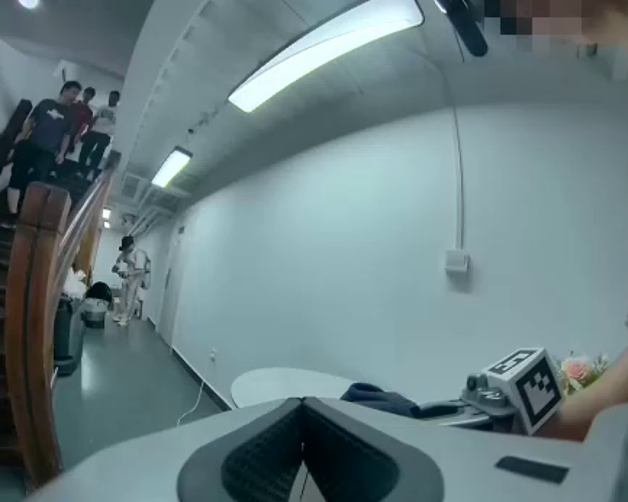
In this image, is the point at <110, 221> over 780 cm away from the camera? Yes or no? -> no
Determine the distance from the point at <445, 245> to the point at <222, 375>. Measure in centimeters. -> 185
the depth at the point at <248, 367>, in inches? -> 55
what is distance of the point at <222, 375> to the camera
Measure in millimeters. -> 1570
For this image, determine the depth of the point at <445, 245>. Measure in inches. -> 35
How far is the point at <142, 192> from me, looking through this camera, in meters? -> 3.29
